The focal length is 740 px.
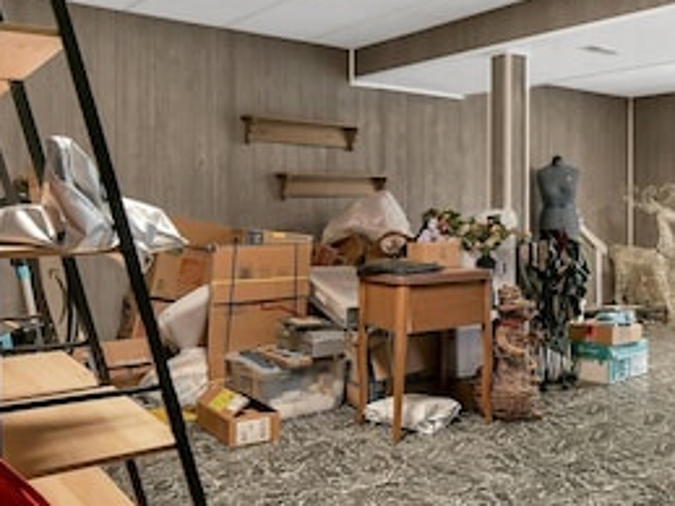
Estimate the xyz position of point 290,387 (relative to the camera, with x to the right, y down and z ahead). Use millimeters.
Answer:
(-216, 689, 4057)

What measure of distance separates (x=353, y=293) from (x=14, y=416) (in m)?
2.74

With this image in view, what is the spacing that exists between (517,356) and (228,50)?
9.83ft

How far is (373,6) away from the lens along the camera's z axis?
454cm

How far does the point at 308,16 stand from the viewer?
4.88 metres

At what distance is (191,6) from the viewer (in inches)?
187

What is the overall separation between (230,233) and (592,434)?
107 inches

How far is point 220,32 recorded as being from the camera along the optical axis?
17.4 feet

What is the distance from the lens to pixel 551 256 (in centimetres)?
453

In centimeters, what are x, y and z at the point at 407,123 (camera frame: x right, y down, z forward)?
(63, -112, 628)

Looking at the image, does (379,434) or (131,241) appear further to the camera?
(379,434)

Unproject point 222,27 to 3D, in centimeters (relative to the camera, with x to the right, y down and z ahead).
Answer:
(-78, -160, 528)

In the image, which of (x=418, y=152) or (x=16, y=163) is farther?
(x=418, y=152)

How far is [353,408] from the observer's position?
13.6ft

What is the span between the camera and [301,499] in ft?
9.62

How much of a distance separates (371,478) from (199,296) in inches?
68.7

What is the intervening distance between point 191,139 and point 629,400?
332 centimetres

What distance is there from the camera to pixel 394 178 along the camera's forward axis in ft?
20.5

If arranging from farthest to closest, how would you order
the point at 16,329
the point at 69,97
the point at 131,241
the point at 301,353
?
the point at 69,97, the point at 301,353, the point at 16,329, the point at 131,241

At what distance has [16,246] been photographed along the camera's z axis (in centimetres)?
159

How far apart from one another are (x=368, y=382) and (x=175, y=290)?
4.83 feet

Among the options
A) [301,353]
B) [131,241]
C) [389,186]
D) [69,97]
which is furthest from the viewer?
[389,186]

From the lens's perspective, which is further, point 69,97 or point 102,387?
point 69,97
